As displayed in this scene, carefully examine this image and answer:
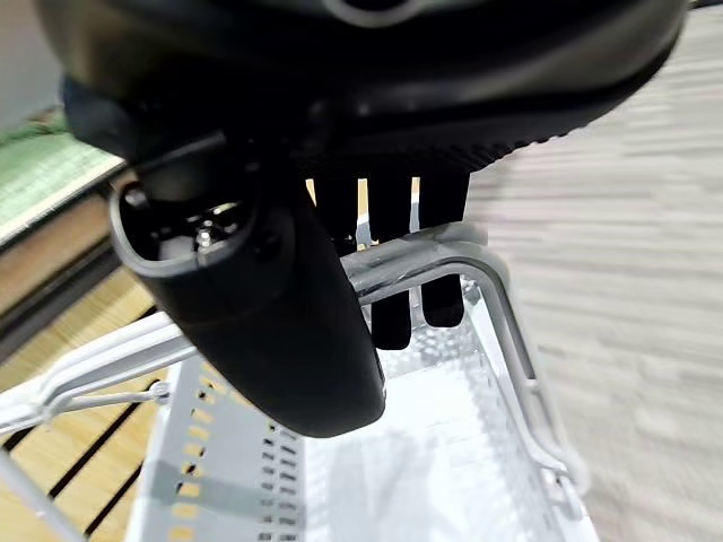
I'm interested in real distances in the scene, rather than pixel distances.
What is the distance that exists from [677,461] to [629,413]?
8.7cm

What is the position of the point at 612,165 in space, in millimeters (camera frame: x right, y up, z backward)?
(796, 367, -1073)

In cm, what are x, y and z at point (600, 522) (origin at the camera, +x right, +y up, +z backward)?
(35.1, -35.2, -49.3)

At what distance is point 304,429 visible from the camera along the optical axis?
8.5 centimetres

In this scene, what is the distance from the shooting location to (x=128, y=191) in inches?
2.47

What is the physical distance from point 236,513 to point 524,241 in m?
0.964

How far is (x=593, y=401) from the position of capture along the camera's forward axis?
0.612m

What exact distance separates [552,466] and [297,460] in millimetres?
296

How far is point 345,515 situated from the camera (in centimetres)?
34.2

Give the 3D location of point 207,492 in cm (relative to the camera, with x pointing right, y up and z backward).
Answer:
(-12.2, -16.8, -27.1)

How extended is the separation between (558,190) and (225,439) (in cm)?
117.3

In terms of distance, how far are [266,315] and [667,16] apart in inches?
3.03

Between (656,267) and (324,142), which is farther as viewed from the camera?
(656,267)

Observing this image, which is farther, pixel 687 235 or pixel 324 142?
pixel 687 235

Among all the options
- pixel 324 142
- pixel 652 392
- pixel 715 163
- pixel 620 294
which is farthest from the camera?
pixel 715 163

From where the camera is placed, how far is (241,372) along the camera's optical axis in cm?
7.0

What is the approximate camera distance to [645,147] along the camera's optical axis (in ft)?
3.510

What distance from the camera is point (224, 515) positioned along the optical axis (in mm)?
275

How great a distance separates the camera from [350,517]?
0.338 m

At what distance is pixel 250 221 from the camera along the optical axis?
5.8cm

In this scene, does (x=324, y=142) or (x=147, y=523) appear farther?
(x=147, y=523)

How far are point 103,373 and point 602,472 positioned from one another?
0.679m

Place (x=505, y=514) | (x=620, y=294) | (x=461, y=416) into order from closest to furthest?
(x=505, y=514)
(x=461, y=416)
(x=620, y=294)
